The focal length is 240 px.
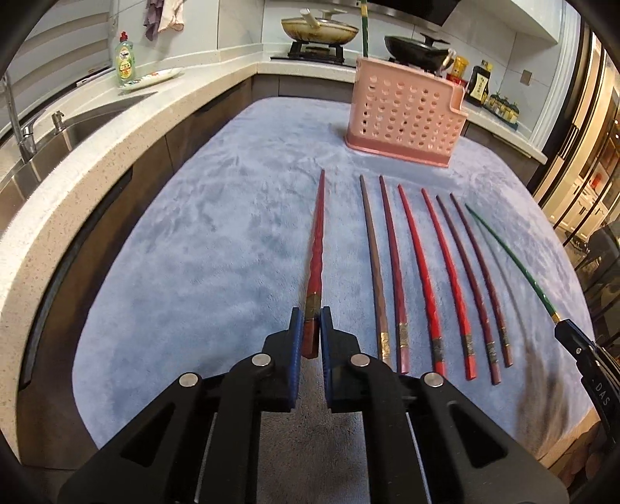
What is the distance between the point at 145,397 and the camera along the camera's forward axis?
112 mm

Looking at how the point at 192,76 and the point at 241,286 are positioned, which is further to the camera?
the point at 192,76

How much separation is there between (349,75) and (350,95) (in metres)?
0.079

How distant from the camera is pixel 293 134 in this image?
350 millimetres

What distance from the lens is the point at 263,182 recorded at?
0.856 feet

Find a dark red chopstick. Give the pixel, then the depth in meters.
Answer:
(315, 241), 0.211 meters

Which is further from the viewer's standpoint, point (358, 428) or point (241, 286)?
point (241, 286)

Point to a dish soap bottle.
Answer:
(125, 57)

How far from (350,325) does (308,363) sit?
0.042m

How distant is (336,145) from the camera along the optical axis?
0.338 metres

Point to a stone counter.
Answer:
(77, 162)

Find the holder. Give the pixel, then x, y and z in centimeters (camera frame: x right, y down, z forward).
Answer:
[403, 113], at (13.2, -19.8, 28.1)

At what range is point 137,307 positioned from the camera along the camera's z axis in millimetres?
152

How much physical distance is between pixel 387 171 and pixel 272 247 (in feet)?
0.667

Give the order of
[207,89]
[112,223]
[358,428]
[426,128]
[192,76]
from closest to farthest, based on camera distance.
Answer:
[358,428] < [112,223] < [426,128] < [207,89] < [192,76]

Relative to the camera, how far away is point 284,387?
66 mm

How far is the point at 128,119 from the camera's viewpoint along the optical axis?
0.233 meters

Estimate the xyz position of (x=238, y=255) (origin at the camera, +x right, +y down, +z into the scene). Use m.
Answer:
(-0.061, 0.003, 0.196)

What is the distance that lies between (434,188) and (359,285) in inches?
8.19

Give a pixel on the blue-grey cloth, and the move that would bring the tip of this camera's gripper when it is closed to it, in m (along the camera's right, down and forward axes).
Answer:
[216, 232], offset (-0.087, -0.053, 0.079)

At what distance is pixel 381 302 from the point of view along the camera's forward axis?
177 millimetres

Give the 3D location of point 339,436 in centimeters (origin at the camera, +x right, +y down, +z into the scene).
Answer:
(1.8, 11.7, 11.6)
